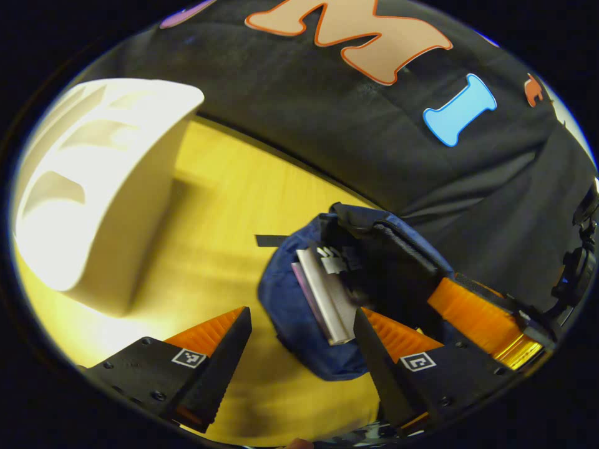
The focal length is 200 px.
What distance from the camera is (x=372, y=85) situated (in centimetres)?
29.7

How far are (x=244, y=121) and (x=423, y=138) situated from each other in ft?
1.49

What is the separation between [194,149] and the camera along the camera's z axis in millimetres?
360

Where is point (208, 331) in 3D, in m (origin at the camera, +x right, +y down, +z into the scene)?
(-0.056, 0.073, 0.096)

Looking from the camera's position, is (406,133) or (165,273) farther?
(406,133)

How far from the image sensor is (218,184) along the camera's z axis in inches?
13.96

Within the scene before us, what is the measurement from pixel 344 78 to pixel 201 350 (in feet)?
1.59

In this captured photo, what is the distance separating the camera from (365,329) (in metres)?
0.11

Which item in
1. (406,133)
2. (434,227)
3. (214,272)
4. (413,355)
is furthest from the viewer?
(434,227)

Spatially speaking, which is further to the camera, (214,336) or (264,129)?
(264,129)

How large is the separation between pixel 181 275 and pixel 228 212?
0.494 ft

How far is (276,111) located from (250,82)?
0.10 metres

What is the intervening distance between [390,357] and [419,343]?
0.90 inches

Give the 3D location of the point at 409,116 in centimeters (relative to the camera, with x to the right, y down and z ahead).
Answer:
(25.2, -29.1, 35.1)

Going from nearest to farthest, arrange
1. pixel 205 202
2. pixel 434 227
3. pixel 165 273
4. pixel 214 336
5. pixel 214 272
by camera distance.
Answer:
pixel 214 336
pixel 165 273
pixel 214 272
pixel 205 202
pixel 434 227

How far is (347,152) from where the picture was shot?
474 millimetres

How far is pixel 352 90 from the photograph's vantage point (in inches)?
12.47

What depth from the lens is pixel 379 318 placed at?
118mm

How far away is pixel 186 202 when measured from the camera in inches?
11.62

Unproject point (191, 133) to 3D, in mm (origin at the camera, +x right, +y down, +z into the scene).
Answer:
(-257, -243, 377)

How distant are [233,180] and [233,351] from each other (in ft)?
1.16

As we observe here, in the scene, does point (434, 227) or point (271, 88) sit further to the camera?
point (434, 227)

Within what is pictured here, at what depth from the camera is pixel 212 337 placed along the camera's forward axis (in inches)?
3.54
